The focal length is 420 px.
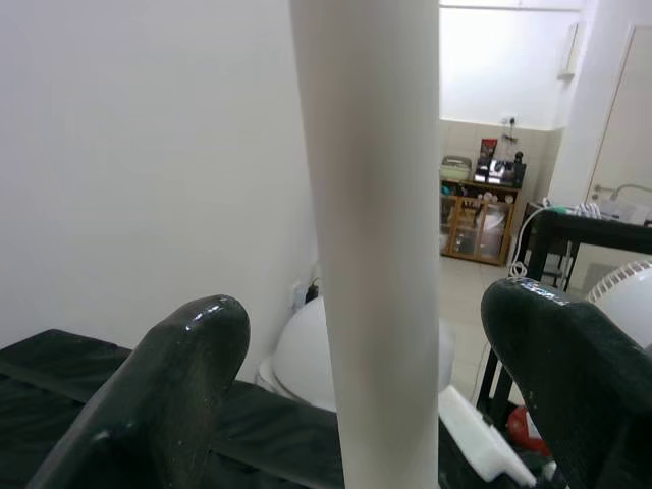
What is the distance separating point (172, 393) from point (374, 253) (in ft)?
0.149

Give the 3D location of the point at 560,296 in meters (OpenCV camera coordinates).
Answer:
(0.047, 0.011, 0.084)

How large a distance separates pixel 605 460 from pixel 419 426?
4.3 cm

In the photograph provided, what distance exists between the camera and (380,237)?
8.4cm

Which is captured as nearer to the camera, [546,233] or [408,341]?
[408,341]

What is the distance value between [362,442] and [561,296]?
0.190 ft

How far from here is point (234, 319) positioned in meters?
0.091

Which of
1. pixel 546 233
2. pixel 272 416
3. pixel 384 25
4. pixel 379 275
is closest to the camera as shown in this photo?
pixel 384 25

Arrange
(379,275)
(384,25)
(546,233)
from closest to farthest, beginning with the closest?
1. (384,25)
2. (379,275)
3. (546,233)

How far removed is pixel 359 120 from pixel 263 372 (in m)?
1.092

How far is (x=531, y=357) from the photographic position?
8.5 centimetres

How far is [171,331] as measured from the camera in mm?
75

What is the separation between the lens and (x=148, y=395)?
60 mm

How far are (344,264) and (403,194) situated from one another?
0.019 m

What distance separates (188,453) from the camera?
67mm

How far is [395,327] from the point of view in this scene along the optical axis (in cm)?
9.1

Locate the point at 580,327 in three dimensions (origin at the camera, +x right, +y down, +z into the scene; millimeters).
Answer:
(44, 15, 72)

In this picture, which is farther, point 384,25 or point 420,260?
point 420,260

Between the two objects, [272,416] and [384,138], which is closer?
[384,138]

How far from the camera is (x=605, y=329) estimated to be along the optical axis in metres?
0.070

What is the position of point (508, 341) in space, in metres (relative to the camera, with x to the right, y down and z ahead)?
(0.040, 0.023, 0.093)

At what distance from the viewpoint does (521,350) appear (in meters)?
0.089

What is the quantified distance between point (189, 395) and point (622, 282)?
0.753 m
